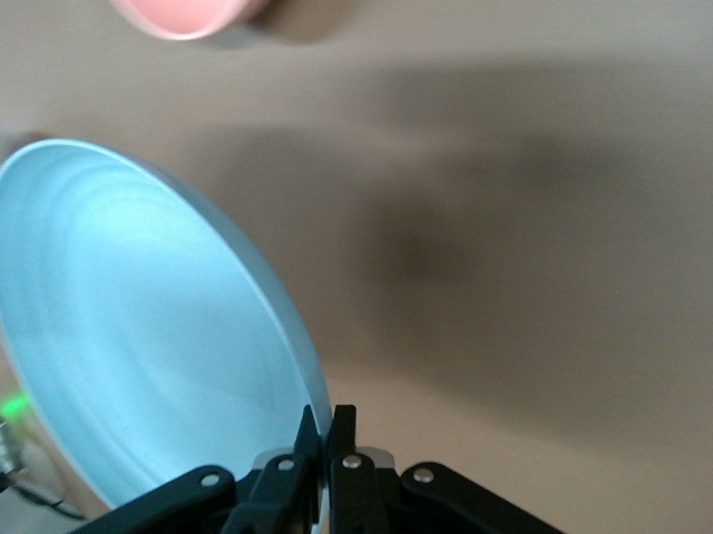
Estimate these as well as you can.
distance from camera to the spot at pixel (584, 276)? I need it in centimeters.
25
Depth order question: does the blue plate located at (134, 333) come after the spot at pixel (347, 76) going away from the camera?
no
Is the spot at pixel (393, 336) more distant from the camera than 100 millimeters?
yes
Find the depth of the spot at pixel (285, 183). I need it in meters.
0.32
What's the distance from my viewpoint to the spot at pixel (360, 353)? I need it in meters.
0.35
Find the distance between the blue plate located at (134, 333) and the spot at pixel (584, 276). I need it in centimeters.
24
